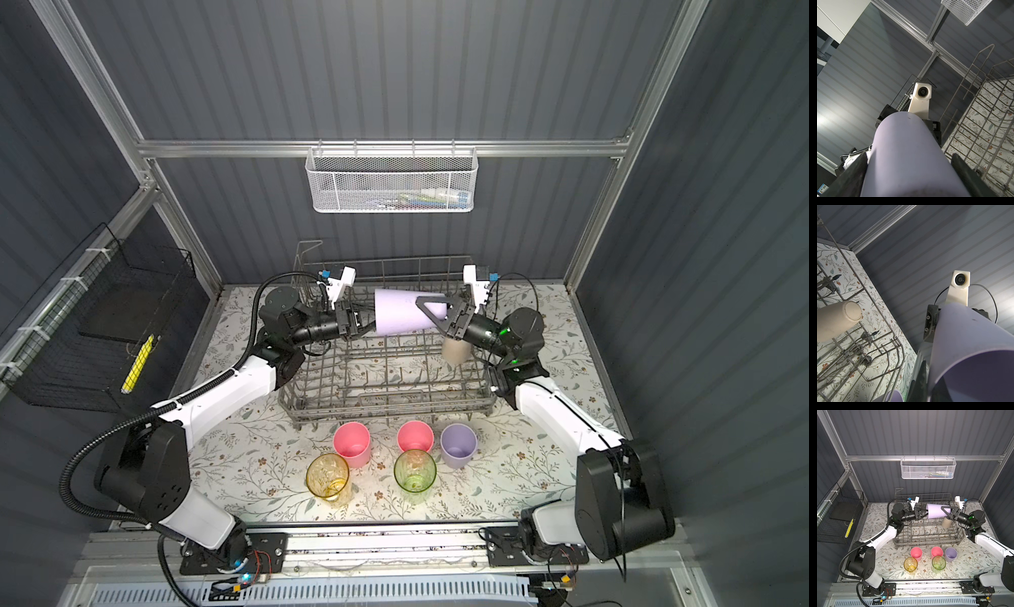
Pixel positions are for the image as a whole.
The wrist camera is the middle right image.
### Where's the beige cup at (831, 320) relative to the claw, left or right?
Left.

### How far does the hand need to go straight ahead to be even with the beige cup at (831, 320)? Roughly is fine.
6 in.

